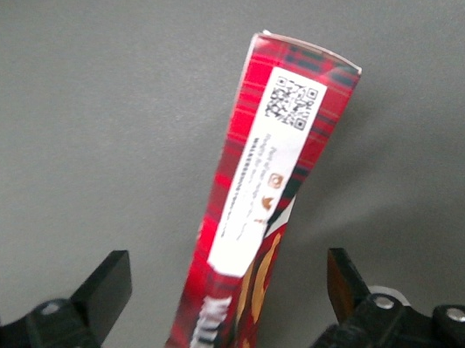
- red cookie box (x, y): (267,191)
